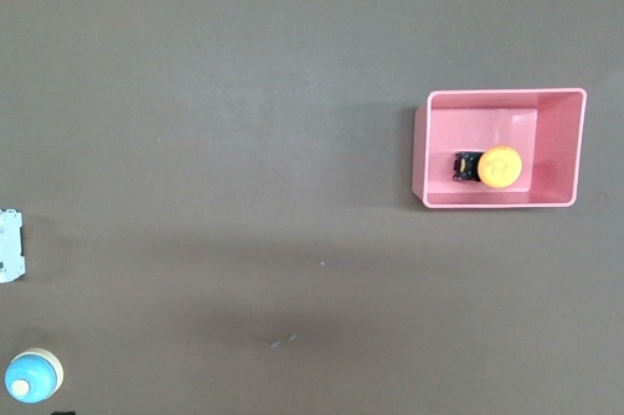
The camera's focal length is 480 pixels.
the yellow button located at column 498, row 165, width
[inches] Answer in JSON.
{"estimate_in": 1.5}

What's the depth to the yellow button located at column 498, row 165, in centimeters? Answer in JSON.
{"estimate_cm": 44.1}

